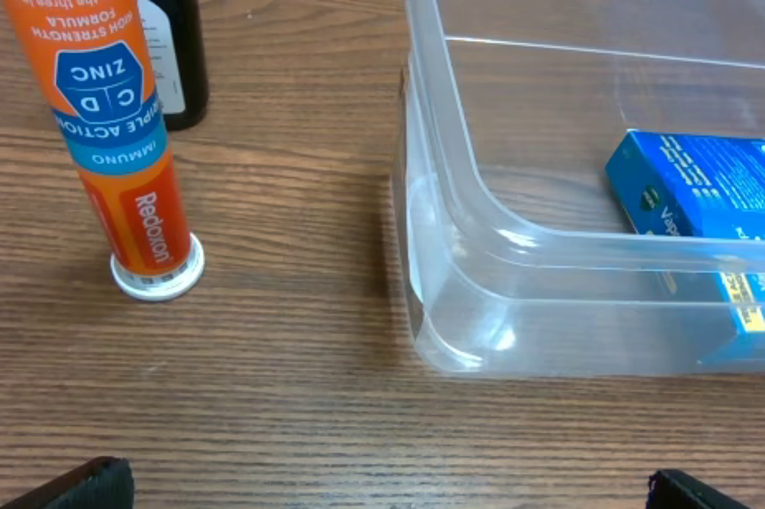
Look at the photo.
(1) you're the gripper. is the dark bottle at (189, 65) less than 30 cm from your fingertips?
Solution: yes
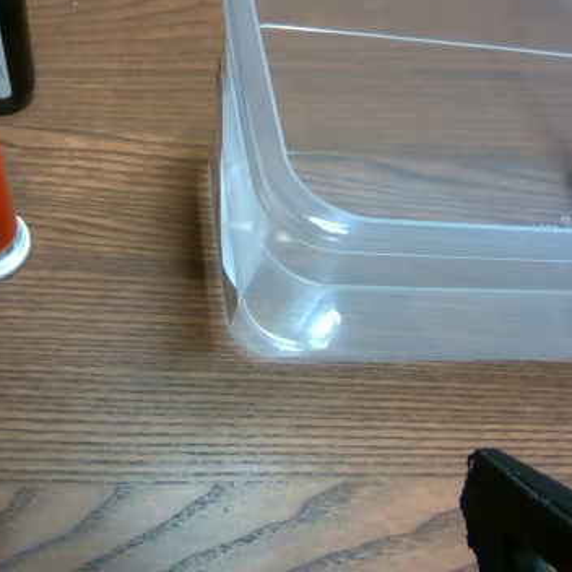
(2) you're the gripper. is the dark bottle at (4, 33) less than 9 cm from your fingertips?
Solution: no
